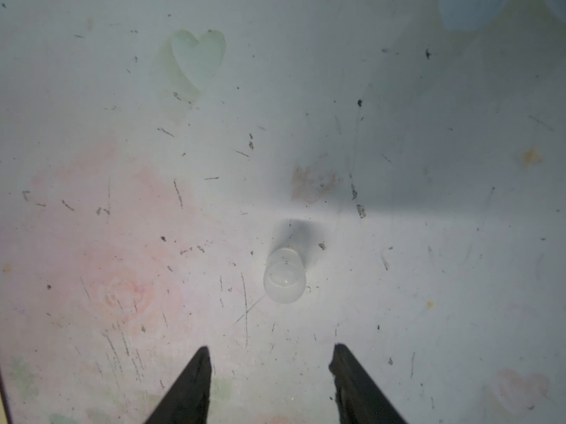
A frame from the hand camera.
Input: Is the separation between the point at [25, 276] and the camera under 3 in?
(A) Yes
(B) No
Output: (B) No
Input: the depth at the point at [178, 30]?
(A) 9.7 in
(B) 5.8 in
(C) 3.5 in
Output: (B) 5.8 in
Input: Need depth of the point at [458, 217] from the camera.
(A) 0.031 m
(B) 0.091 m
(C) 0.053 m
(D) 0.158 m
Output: (D) 0.158 m
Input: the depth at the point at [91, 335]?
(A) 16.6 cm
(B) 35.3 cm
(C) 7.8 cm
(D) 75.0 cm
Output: (A) 16.6 cm
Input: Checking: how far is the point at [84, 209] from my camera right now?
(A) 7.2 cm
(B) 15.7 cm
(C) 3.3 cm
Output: (B) 15.7 cm
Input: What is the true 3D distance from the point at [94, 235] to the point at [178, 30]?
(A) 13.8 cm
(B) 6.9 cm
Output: (A) 13.8 cm
